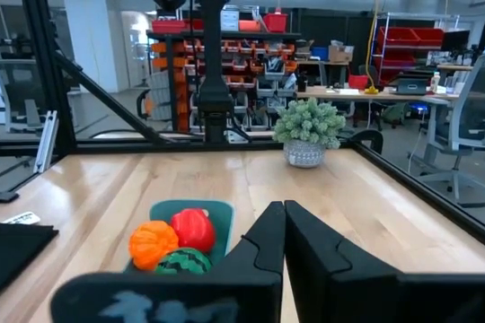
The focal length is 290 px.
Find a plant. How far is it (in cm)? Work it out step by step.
Position in the image: (309, 122)
Edges: (280, 118), (343, 125)
Size in pixels = sqrt((343 - 280)^2 + (125 - 118)^2) = 63 px
Actual size ≈ 13.4 cm
Distance from the camera = focal length * actual size / size in pixels = 290 * 13.4 / 63 = 61.7 cm
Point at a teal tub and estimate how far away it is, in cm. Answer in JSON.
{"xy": [167, 207], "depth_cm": 36.4}
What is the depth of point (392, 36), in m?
3.611
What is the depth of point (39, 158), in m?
0.606
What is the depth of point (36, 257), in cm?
35.1
